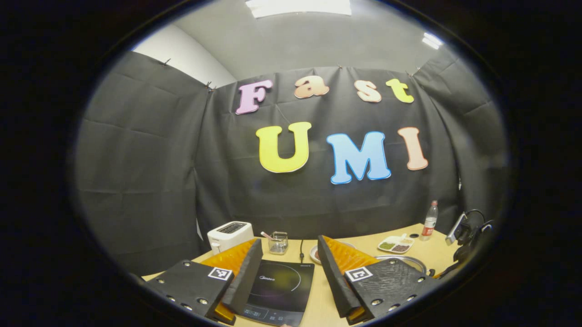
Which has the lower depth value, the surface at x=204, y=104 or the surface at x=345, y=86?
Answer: surface at x=345, y=86
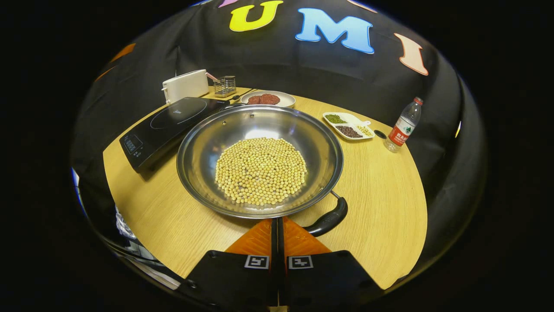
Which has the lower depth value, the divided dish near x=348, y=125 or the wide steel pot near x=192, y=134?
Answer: wide steel pot
